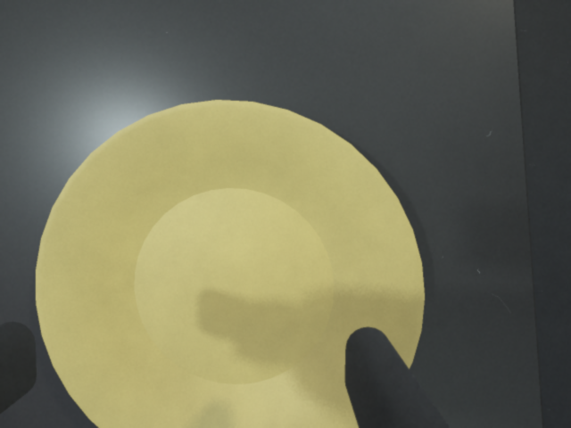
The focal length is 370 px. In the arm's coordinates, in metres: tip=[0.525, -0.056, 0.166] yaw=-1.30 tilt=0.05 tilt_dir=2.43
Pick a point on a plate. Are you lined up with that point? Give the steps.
Plate: at (223, 271)
Where the gripper would land: (235, 286)
Error right in the picture ≈ -0.006 m
Error up in the picture ≈ 0.008 m
Picture right, in the arm's axes = (cos(yaw), sin(yaw)) = (cos(-1.30), sin(-1.30)) = (0.267, -0.964)
Picture up, in the arm's axes = (-sin(yaw), cos(yaw)) = (0.964, 0.267)
Move = error right × picture right + error up × picture up = -0.006 × (0.267, -0.964) + 0.008 × (0.964, 0.267) = (0.006, 0.008) m
Target = tip + move = (0.525, -0.056) + (0.006, 0.008) = (0.531, -0.048) m
Distance to move = √(0.006² + 0.008²) = 0.010 m
Lined up (within 0.02 m)? 0.010 < 0.02, so yes
